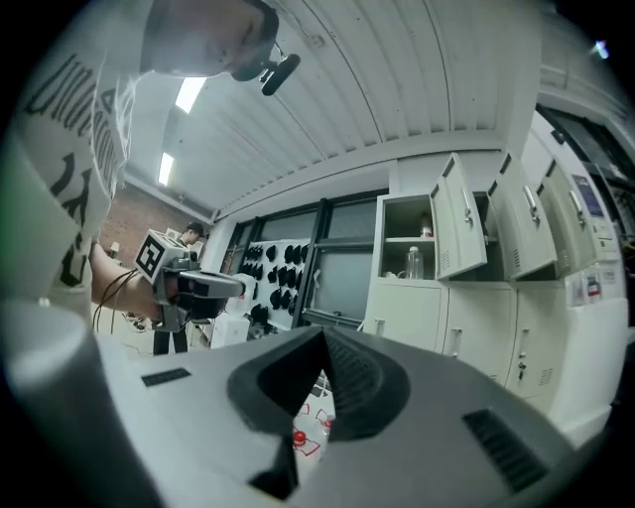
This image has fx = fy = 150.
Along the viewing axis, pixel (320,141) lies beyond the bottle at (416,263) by 0.9 m.
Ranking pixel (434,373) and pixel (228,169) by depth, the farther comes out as pixel (228,169).
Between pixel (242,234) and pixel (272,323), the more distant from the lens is pixel (242,234).
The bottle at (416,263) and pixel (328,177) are 1.5 m apart.
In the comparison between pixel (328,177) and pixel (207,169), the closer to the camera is pixel (328,177).
